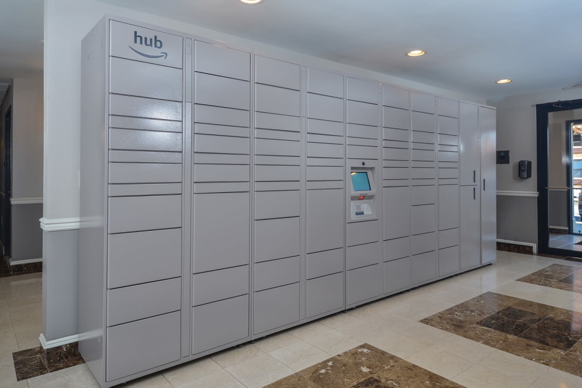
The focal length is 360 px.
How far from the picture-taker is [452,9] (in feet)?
9.75

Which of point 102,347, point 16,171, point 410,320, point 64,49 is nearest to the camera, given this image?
point 102,347

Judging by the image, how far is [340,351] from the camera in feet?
9.11

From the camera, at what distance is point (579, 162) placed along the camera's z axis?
5.76 meters

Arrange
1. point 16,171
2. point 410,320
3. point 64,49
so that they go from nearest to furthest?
point 64,49 → point 410,320 → point 16,171

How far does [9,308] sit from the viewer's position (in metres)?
3.64

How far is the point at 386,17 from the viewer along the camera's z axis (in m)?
3.12

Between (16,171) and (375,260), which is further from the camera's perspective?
(16,171)

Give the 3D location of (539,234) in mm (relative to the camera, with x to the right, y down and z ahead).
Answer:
(4204, 690, 6176)

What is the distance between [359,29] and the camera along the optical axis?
3.38m

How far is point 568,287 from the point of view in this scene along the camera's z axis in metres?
4.39

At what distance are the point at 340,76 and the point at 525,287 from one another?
11.1ft

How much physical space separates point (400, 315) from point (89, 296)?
268 cm

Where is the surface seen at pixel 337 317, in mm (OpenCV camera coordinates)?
(445, 1172, 3465)

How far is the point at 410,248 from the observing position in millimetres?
4191

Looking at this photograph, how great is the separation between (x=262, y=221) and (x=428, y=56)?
282 cm

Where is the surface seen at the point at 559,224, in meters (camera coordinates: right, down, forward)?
(4.45, 0.50, 6.05)

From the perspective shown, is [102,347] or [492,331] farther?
[492,331]

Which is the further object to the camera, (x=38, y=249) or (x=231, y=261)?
(x=38, y=249)

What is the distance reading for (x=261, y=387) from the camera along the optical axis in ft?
7.52

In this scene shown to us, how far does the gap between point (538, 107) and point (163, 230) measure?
6.42m

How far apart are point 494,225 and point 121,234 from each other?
5.22 meters

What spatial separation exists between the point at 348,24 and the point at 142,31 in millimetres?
1795
